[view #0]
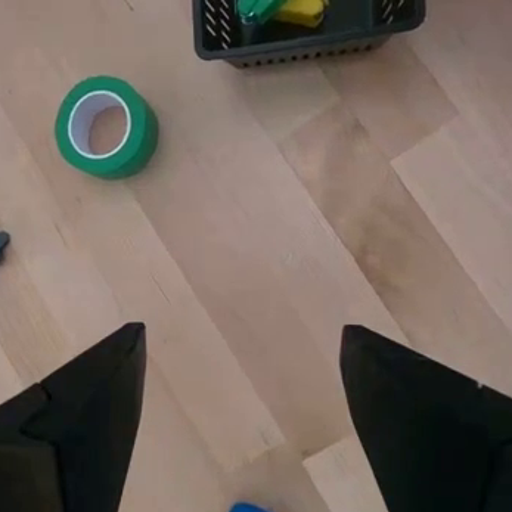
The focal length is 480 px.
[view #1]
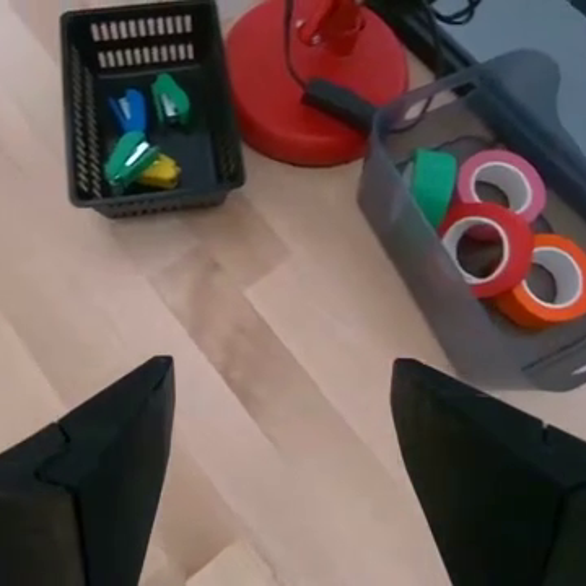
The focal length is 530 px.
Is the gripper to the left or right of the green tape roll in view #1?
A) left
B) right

A

